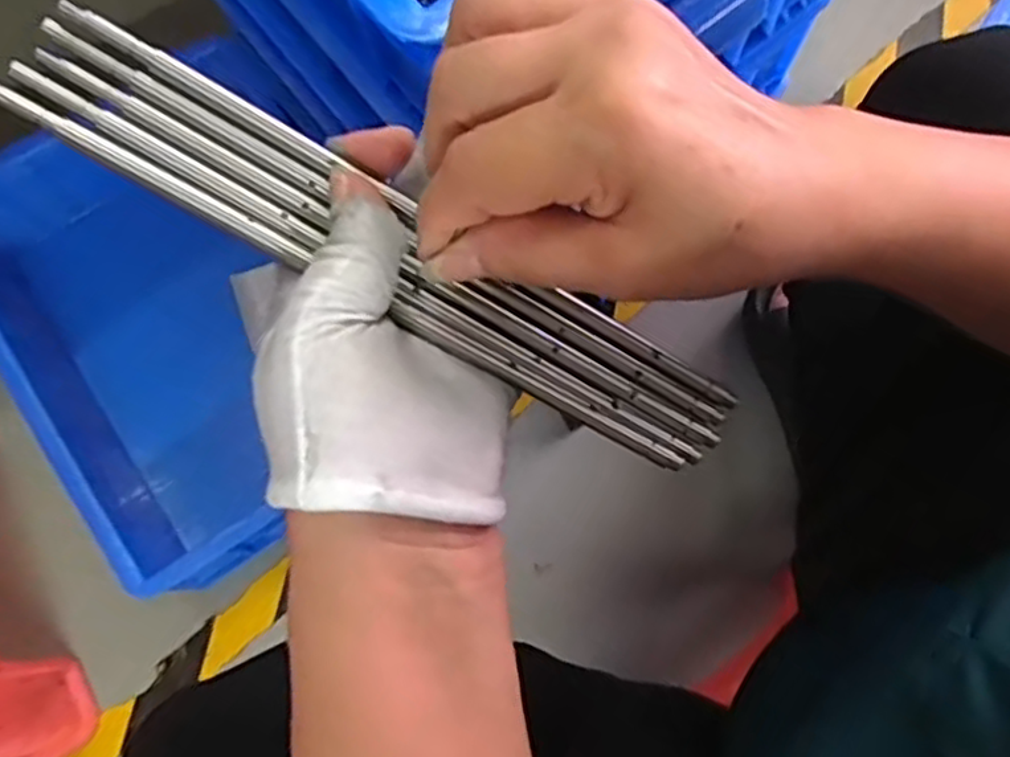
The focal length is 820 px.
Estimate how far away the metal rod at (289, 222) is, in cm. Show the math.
Edges: (36, 55), (717, 432)
Actual span: about 26.3 cm
Span in the image = sqrt((717 - 36)^2 + (432 - 55)^2) = 778 px
Distance from the camera = focal length * actual span / span in the image = 820 * 26.3 / 778 = 27.7 cm
